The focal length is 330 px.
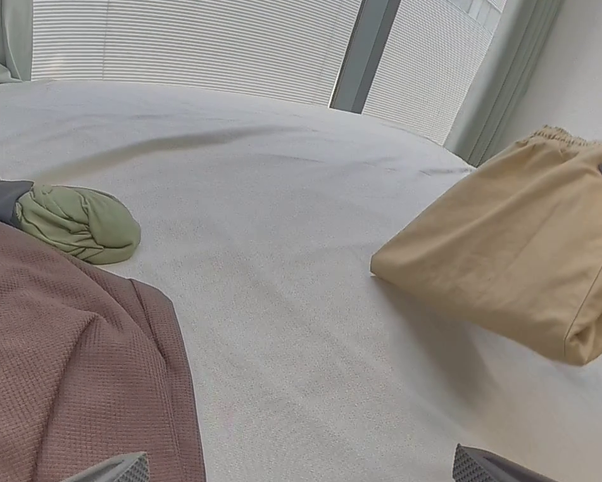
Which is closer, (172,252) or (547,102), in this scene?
(172,252)

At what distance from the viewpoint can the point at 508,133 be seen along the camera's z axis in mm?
1853

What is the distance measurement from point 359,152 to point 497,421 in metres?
0.716

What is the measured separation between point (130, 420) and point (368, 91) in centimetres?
159.6

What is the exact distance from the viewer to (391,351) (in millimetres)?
294

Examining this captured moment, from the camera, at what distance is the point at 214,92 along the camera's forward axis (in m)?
1.081

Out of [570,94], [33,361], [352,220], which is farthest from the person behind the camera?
[570,94]

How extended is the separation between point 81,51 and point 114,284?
3.731 ft

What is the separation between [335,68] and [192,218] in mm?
1366

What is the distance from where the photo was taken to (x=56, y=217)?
260 mm

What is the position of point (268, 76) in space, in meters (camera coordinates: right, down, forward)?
(-0.136, -0.702, 1.344)

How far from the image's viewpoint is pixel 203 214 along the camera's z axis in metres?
0.396

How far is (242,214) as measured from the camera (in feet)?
1.376

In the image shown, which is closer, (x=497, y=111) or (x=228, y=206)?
(x=228, y=206)

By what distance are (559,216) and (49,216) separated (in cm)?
44.8

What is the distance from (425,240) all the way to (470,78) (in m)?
1.848

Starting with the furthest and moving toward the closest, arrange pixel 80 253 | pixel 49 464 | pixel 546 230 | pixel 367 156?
pixel 367 156, pixel 80 253, pixel 546 230, pixel 49 464

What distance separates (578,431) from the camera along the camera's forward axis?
257 mm

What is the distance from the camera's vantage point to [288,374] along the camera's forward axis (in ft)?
0.797

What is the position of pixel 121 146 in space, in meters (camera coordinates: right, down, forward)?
(-0.277, -0.154, 0.471)

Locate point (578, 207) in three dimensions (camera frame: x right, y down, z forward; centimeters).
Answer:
(23.0, -3.6, 22.6)

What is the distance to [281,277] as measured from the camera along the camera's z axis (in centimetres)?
33.9

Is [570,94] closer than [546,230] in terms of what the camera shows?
No
